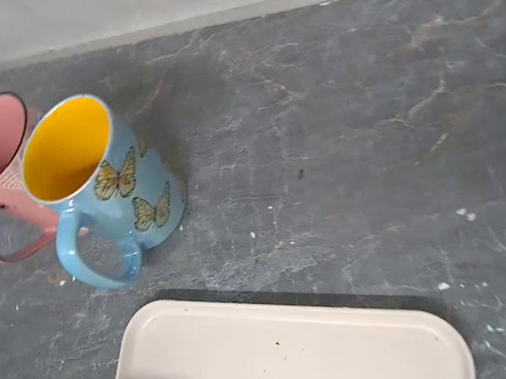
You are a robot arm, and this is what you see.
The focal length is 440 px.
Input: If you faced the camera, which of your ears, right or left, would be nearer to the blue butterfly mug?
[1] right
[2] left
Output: [1] right
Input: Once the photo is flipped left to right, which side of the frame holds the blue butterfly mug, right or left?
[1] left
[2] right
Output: [2] right
